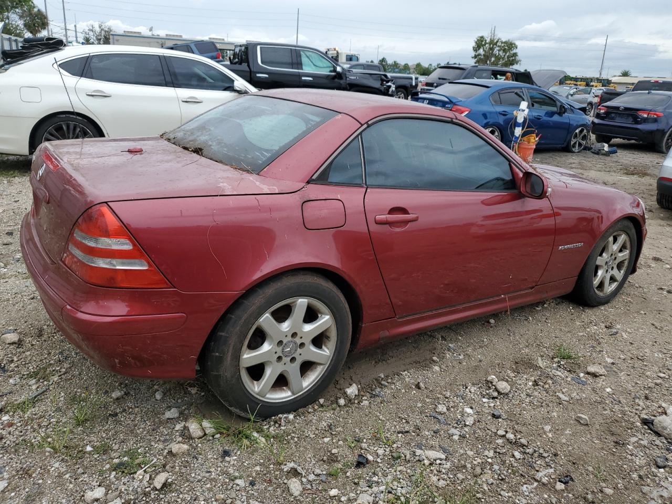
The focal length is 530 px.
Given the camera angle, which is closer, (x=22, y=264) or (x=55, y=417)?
(x=55, y=417)

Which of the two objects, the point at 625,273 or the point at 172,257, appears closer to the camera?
the point at 172,257

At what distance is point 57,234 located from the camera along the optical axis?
221 cm

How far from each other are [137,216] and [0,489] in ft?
3.83

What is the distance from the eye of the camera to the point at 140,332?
2.06 meters

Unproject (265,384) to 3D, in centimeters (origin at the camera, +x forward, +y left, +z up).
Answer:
(243, 33, -61)

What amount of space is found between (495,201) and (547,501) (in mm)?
1615

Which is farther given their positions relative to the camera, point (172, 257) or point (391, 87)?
point (391, 87)

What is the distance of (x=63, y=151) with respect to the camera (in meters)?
2.62

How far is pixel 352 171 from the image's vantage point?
2609mm

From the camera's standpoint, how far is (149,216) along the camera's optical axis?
202cm

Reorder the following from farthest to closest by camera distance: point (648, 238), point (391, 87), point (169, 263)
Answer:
1. point (391, 87)
2. point (648, 238)
3. point (169, 263)

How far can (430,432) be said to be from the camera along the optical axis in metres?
2.56

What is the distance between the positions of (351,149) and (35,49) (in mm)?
5808

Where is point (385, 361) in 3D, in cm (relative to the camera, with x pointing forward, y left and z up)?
(316, -30, -66)

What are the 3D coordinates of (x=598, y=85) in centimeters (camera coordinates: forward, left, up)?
(5206, -2594, 1644)

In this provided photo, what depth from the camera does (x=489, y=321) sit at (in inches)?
149

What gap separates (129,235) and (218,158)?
83 cm

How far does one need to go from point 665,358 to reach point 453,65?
46.5 ft

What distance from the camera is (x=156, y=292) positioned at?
2.05 meters

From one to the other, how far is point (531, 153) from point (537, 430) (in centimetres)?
610

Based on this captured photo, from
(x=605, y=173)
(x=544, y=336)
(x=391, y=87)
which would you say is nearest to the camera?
(x=544, y=336)

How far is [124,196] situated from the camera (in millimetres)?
2043
